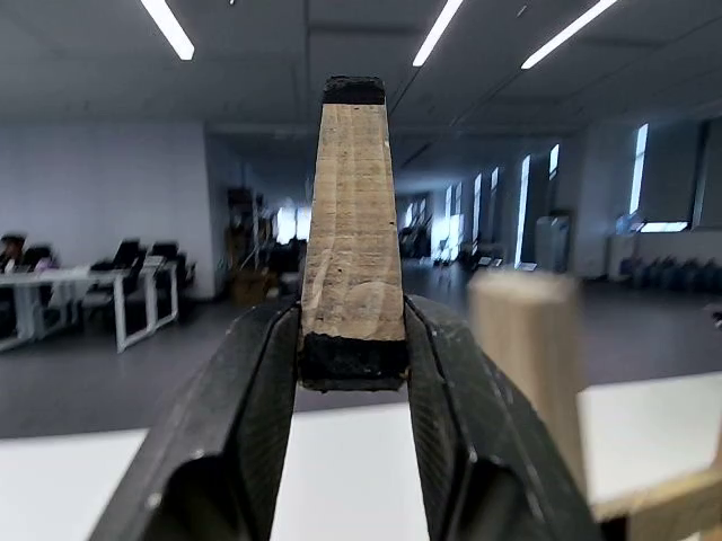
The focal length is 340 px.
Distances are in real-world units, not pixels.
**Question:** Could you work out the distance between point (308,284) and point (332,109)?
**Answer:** about 81 mm

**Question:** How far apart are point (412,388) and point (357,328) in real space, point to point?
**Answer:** about 21 mm

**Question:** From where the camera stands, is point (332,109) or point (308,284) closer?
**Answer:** point (308,284)

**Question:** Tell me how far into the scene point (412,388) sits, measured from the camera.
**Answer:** about 83 mm

